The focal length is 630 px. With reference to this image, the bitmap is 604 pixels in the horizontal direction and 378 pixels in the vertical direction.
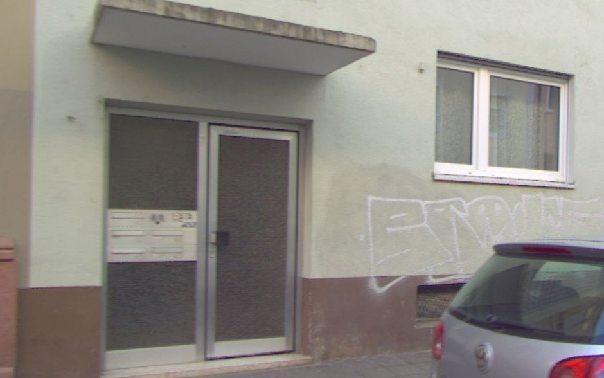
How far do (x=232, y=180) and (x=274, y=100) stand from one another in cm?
79

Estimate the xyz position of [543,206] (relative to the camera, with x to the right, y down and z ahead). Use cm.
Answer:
(280, 19, 701)

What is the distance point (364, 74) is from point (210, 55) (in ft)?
4.81

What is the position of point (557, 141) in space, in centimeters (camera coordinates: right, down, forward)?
(307, -56, 729)

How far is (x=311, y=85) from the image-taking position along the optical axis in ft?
19.7

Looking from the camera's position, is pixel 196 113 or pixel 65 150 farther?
pixel 196 113

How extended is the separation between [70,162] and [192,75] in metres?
1.19

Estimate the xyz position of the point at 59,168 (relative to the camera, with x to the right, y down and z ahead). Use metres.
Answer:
(-1.82, -0.14, 5.18)

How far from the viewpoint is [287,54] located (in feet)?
18.3

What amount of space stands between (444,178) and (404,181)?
48 cm

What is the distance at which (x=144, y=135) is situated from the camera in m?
5.71

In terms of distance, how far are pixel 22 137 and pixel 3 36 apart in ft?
2.36

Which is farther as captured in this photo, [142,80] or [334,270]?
[334,270]

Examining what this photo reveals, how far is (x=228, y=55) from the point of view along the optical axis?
18.4 ft

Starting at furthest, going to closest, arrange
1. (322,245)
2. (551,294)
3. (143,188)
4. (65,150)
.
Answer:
(322,245) → (143,188) → (65,150) → (551,294)

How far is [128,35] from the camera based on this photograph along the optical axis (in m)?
5.35

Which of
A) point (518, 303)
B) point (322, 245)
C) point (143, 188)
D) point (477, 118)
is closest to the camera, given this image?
point (518, 303)

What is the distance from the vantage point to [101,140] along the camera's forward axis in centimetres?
549

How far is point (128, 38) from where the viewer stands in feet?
17.5

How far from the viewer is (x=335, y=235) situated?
19.8 feet

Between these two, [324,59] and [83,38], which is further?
[324,59]

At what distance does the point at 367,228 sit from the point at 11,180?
3003 mm

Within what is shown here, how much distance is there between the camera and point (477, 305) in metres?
3.15
